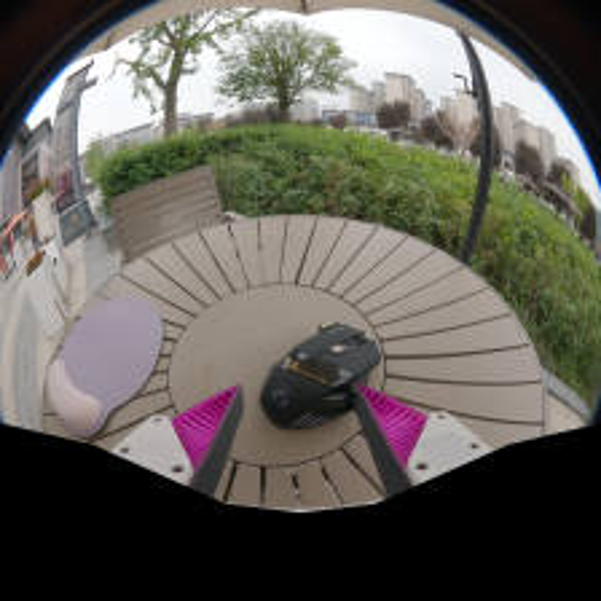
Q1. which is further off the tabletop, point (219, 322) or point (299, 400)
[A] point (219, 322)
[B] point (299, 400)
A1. B

